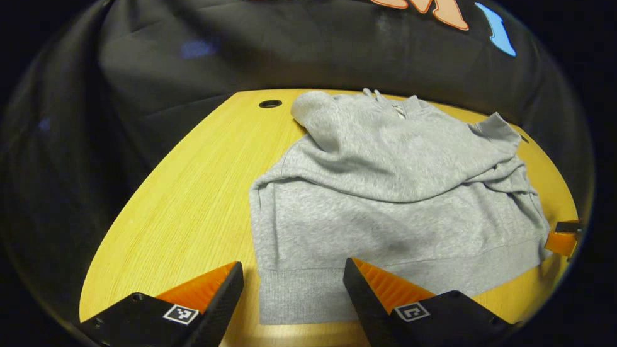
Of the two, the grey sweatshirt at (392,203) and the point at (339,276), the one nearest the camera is the point at (339,276).
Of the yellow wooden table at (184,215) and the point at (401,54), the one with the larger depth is the point at (401,54).
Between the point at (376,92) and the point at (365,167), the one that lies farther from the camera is the point at (376,92).
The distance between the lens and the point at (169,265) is 13.9 cm.
